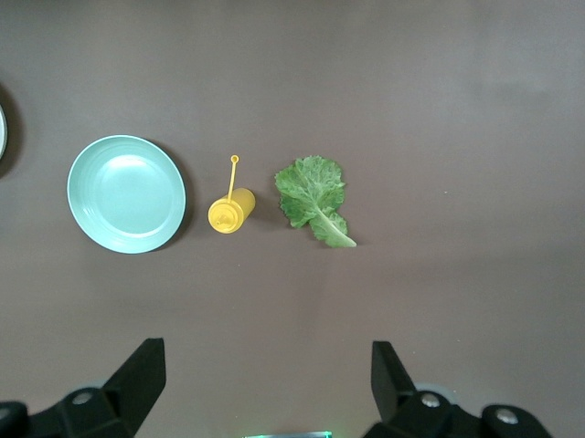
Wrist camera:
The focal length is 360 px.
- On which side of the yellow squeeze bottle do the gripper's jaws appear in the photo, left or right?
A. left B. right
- B
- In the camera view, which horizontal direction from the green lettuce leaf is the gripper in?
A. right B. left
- B
